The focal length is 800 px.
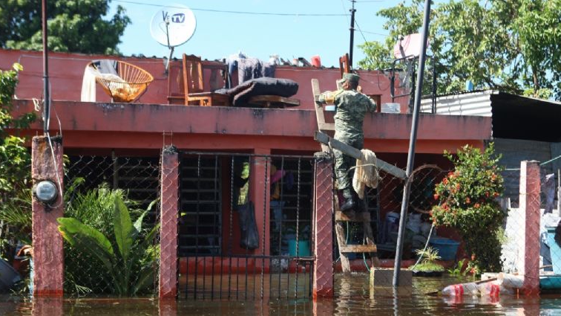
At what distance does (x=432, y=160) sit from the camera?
1487 centimetres

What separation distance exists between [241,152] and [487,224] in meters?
4.23

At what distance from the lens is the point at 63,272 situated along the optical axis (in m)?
8.93

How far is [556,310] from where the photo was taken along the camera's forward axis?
8.84m

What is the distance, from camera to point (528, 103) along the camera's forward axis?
14676 mm

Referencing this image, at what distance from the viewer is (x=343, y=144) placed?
35.3ft

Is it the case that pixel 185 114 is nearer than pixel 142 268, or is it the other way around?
pixel 142 268

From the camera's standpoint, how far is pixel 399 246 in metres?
9.76

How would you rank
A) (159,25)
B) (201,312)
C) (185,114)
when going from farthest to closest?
(159,25)
(185,114)
(201,312)

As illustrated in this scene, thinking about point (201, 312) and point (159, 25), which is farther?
point (159, 25)

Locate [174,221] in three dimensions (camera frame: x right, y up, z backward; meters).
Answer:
(-1.17, -0.69, -8.76)

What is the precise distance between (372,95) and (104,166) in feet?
15.9

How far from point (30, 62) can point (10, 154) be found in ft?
16.2

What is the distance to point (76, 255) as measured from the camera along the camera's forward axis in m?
9.26

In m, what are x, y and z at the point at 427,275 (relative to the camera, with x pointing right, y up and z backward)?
(2.24, -1.79, -12.20)

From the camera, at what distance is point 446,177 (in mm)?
12214

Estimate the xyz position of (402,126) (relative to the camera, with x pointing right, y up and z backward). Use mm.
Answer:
(2017, 515, -13198)

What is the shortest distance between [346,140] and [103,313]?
4.87 metres

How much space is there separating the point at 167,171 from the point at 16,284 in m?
2.39

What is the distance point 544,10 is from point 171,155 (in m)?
12.6

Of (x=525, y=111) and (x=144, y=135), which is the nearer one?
(x=144, y=135)

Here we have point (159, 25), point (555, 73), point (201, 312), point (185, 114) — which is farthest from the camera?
point (555, 73)

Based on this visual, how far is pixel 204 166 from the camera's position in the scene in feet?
46.4
